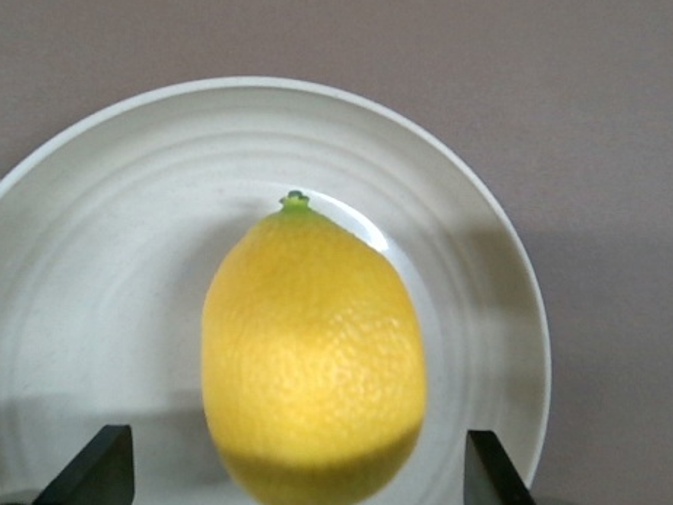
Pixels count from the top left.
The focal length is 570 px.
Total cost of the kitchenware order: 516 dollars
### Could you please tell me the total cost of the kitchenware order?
516 dollars

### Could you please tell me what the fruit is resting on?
The lemon is resting on the plate.

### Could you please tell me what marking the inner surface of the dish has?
Faint concentric rings

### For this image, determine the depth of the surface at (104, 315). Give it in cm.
17.4

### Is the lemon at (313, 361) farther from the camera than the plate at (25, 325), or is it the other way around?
plate

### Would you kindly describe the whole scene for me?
A yellow lemon with a greenish stem end rests on a round, off-white plate with faint rings. The plate sits on a plain greyish-brown surface, and shadows fall across parts of the scene. Two dark gripper fingers are visible near the bottom of the photo.

